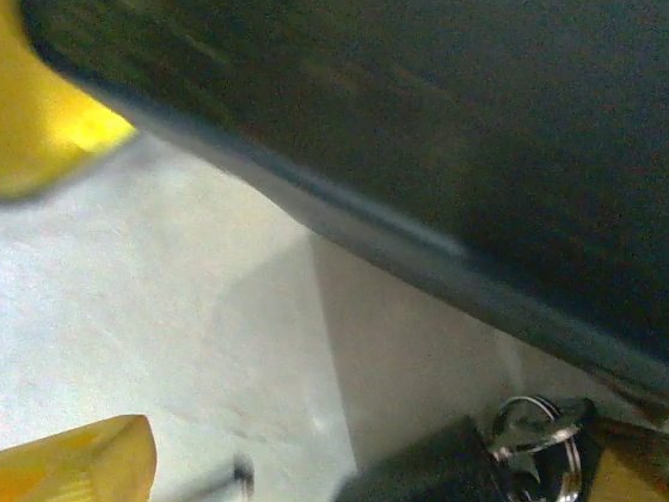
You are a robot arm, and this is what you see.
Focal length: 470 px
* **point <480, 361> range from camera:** 0.099 metres
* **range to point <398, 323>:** 0.104 metres
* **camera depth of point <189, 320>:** 0.116 metres
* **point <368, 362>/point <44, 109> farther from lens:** point <368, 362>
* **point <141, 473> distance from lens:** 0.088 metres
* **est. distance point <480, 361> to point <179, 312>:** 0.073 metres
